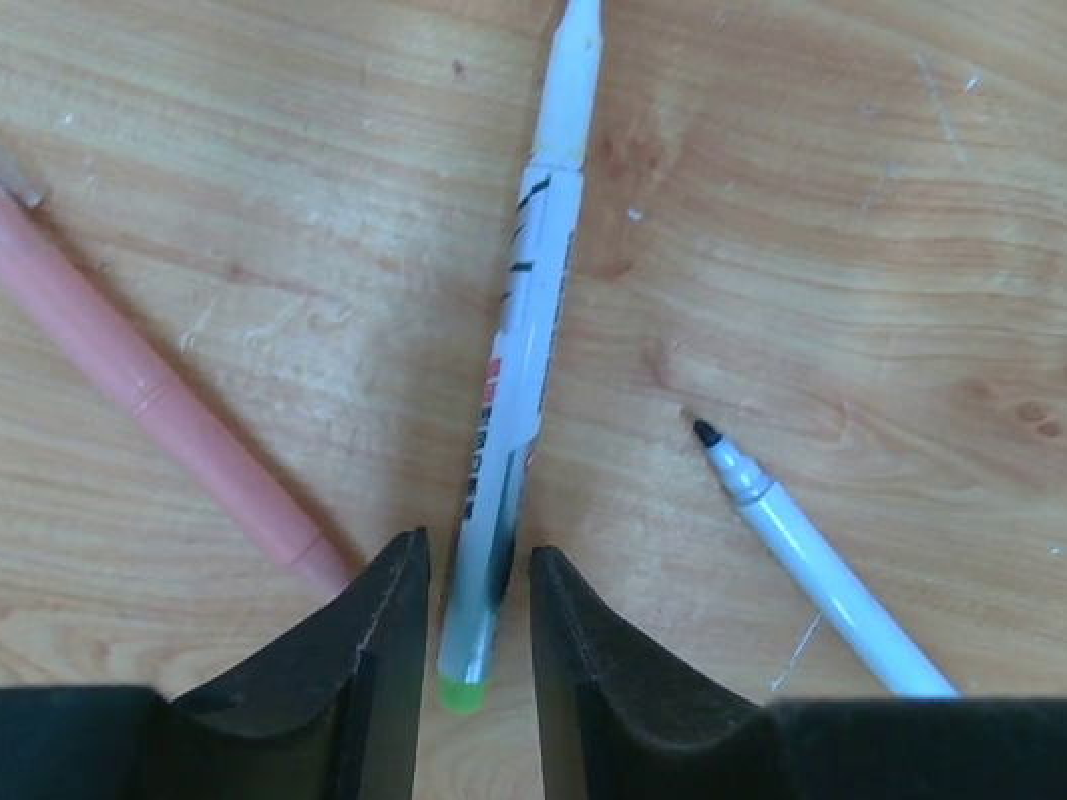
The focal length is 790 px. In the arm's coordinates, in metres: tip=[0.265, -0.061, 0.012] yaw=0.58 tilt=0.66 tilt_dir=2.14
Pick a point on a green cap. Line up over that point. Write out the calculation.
Green cap: pixel (461, 696)
Going straight down, the gripper lands at: (476, 555)
Gap right in the image ≈ -0.003 m
Gap up in the image ≈ -0.028 m
Image right, in the arm's axes = (cos(yaw), sin(yaw)) = (cos(0.58), sin(0.58)) = (0.836, 0.548)
Image up, in the arm's axes = (-sin(yaw), cos(yaw)) = (-0.548, 0.836)
Move = gap right × image right + gap up × image up = -0.003 × (0.836, 0.548) + (-0.028) × (-0.548, 0.836) = (0.013, -0.025) m
Goal = tip + move = (0.265, -0.061) + (0.013, -0.025) = (0.278, -0.086) m
Length of the move = √(0.013² + (-0.025)²) = 0.028 m
Lined up to begin with (within 0.02 m)? 0.028 ≥ 0.02, so no
